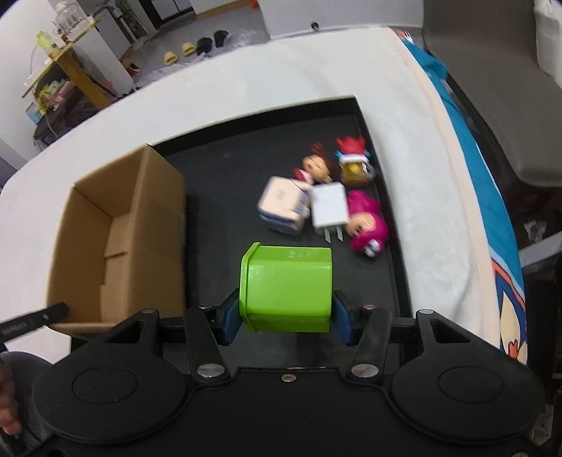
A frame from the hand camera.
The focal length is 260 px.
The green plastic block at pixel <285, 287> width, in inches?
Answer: The real-world width of the green plastic block at pixel <285, 287> is close to 1.7in.
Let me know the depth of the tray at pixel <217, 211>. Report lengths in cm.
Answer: The depth of the tray at pixel <217, 211> is 31.0cm.
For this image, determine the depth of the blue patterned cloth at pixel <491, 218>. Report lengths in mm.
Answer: The depth of the blue patterned cloth at pixel <491, 218> is 228mm.
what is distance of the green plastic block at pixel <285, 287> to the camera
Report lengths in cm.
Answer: The camera is separated from the green plastic block at pixel <285, 287> by 11.9cm.
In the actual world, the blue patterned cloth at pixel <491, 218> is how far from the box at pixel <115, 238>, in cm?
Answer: The Euclidean distance from the blue patterned cloth at pixel <491, 218> to the box at pixel <115, 238> measures 47.0cm.
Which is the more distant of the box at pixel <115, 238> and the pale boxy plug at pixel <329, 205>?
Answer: Of the two, the box at pixel <115, 238> and the pale boxy plug at pixel <329, 205>, the farther is the box.
